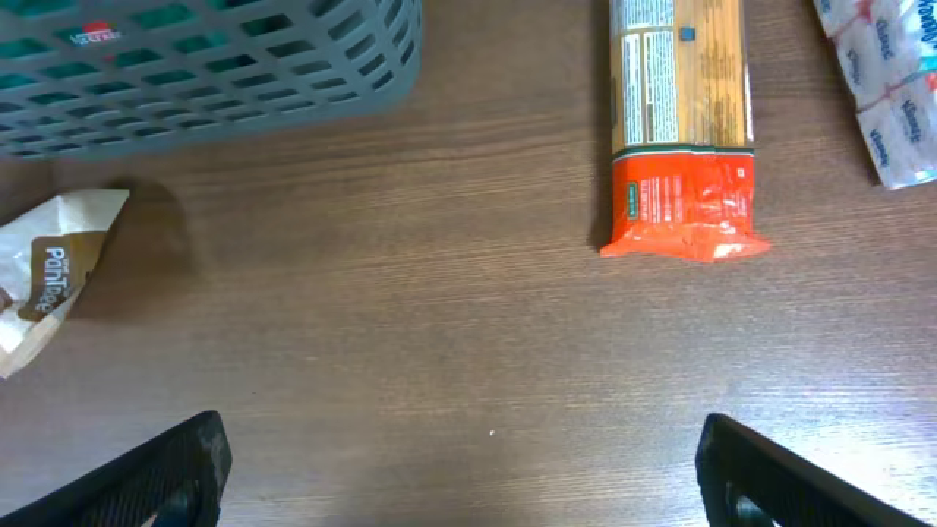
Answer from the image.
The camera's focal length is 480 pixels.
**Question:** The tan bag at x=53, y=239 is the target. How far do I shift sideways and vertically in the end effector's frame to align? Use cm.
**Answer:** Aligning the claw with the tan bag at x=53, y=239 in the gripper frame takes 32.0 centimetres left and 6.3 centimetres down.

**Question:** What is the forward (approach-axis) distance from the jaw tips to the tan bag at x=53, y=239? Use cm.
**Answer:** 26.5 centimetres ahead.

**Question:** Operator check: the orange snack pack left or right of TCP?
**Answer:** Right!

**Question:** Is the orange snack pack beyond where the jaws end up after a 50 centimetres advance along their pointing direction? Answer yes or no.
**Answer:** no

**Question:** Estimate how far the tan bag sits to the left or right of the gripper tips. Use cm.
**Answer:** 32.0 centimetres left to line up with the tan bag.

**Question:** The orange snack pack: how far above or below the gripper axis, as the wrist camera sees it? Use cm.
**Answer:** 2.0 centimetres up relative to the gripper axis.

